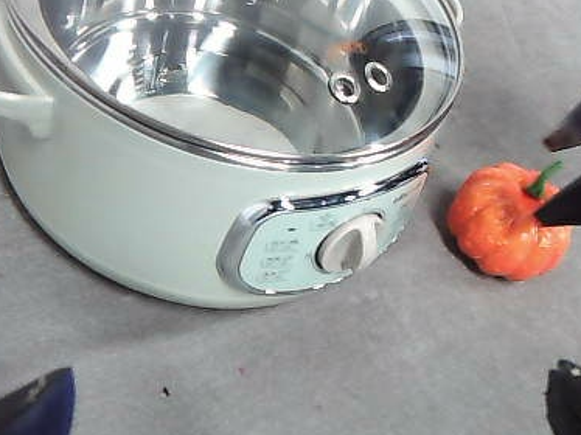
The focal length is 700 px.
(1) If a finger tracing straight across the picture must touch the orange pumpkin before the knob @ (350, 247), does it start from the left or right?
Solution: right
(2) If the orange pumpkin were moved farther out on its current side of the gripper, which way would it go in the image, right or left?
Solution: right
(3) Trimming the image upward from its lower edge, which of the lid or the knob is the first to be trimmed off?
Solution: the knob
